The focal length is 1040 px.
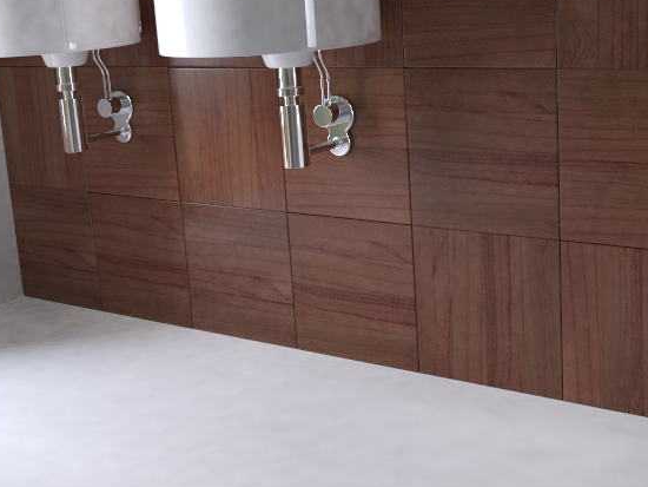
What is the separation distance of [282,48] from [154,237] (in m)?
0.93

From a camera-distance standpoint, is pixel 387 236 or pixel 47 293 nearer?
pixel 387 236

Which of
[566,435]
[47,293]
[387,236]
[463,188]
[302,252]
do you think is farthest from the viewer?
[47,293]

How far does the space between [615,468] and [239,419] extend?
2.31ft

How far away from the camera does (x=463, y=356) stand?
2.12m

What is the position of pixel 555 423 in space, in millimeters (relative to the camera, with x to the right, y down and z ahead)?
(422, 327, 1921)

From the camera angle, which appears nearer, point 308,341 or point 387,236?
point 387,236

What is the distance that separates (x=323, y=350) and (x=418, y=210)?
16.9 inches

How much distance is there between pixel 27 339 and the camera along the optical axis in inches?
101

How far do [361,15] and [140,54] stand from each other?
79 centimetres

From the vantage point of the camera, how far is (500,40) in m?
1.89

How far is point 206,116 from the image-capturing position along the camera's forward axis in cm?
235

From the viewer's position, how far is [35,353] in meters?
2.46

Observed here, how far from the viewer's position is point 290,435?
1.95 m

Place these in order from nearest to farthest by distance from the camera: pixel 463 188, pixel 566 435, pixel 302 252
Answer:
pixel 566 435, pixel 463 188, pixel 302 252

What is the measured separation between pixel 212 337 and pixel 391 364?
1.58 ft

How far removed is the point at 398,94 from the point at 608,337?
0.61 meters

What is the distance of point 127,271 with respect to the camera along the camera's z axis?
2635mm

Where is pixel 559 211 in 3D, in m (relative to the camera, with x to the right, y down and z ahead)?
(0.43, -0.06, 1.92)

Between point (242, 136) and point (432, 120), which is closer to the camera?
point (432, 120)

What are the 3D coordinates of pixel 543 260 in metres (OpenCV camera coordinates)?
(0.41, 0.03, 1.96)

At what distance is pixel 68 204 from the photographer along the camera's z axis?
2.70 m

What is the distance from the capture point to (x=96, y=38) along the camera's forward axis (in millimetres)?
2146
